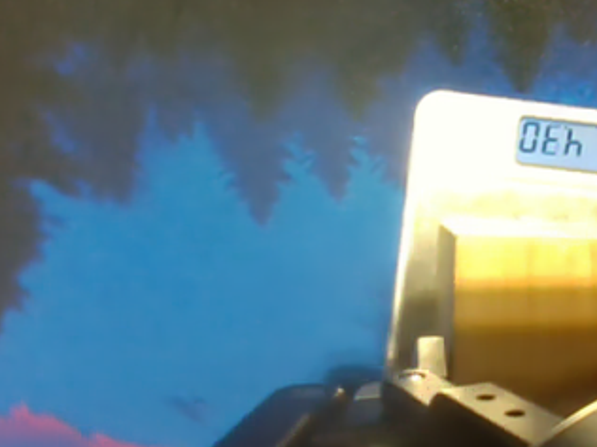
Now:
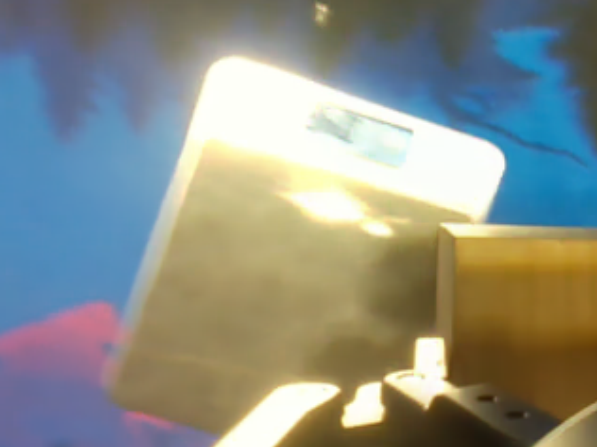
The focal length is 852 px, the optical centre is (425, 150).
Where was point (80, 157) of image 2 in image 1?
[280, 234]
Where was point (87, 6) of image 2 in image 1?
[258, 67]
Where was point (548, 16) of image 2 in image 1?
out of view
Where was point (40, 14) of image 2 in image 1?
[210, 85]
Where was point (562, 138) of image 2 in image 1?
out of view
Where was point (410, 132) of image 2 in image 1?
out of view
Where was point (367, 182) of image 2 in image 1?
out of view
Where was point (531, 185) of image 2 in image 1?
out of view
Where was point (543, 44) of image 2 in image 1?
out of view
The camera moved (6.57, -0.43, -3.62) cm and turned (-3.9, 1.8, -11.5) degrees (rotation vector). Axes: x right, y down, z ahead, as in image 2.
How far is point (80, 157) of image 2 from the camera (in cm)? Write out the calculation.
In image 1: (280, 234)
Lens distortion: small
Without the rotation = (280, 234) rotated by (3.9, -1.8, 11.5) degrees = (245, 143)
Disparity in x = 245 - 80 = 165 px
Pixels from centre = 245 - 425 = -180 px
Depth = (focal length * move right - pixels from centre * move ahead) / disparity = (852 * 6.57 - (-180) * (-3.62)) / 165 = (5597.64 - 651.6) / 165 = 4946.04 / 165 = 30.0 cm
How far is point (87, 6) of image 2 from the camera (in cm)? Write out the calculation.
In image 1: (258, 67)
Lens distortion: small
Without the rotation = (258, 67) rotated by (3.9, -1.8, 11.5) degrees = (254, -27)
Disparity in x = 254 - 87 = 167 px
Pixels from centre = 254 - 425 = -171 px
Depth = (focal length * move right - pixels from centre * move ahead) / disparity = (852 * 6.57 - (-171) * (-3.62)) / 167 = (5597.64 - 619.02) / 167 = 4978.62 / 167 = 29.8 cm
